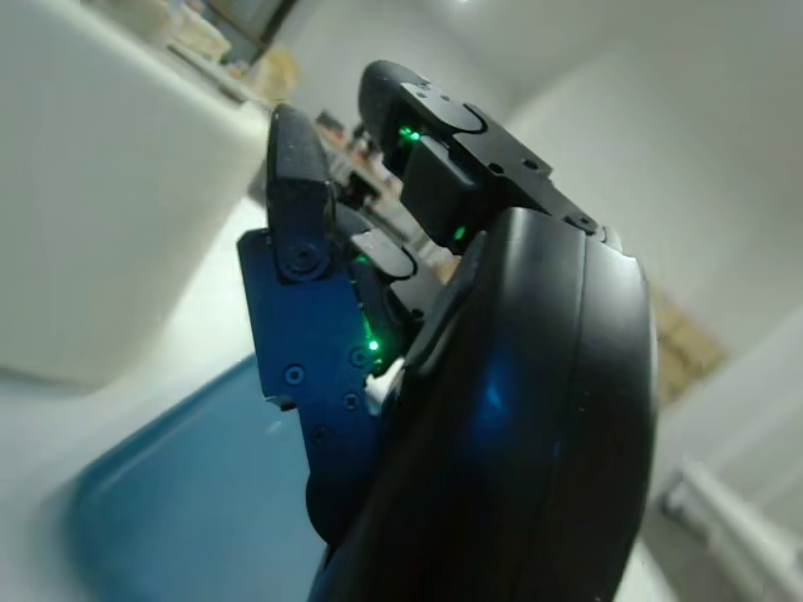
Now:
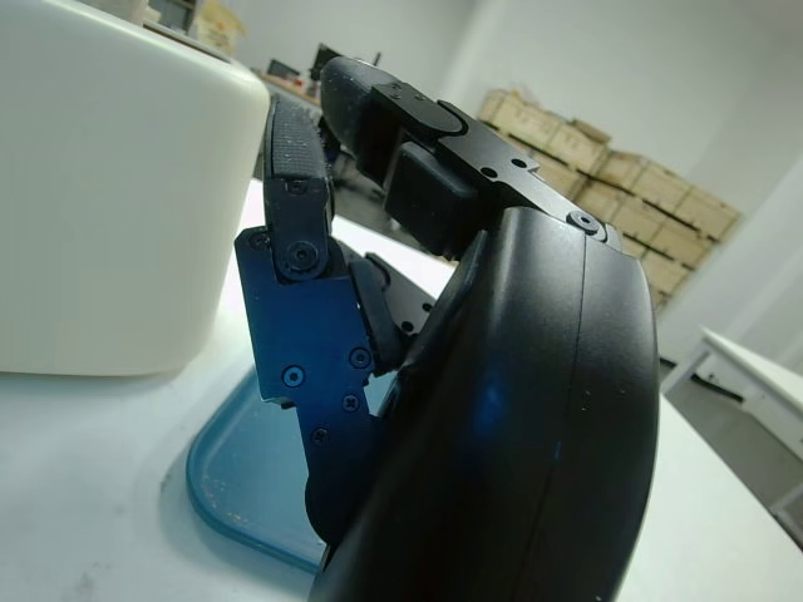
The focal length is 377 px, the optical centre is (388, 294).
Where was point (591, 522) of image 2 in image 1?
on the gripper
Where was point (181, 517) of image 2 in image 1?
[53, 541]
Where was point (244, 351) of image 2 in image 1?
[190, 374]
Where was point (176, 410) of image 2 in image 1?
[93, 421]
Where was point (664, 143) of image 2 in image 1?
[666, 268]
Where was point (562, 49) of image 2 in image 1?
[585, 163]
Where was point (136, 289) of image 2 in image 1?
[89, 285]
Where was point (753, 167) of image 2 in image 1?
[748, 309]
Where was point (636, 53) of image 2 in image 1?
[652, 181]
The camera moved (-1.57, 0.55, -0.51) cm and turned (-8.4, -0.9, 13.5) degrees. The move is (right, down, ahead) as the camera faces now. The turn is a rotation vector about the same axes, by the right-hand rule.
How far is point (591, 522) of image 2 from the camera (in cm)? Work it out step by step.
Same point in image 1: it moves with the camera, so can't triangulate
Depth by eye ≈ 5.2 cm
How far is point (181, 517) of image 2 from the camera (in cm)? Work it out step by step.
Same point in image 1: (53, 541)
Lens distortion: too large to triangulate
Depth by eye ≈ 17.7 cm
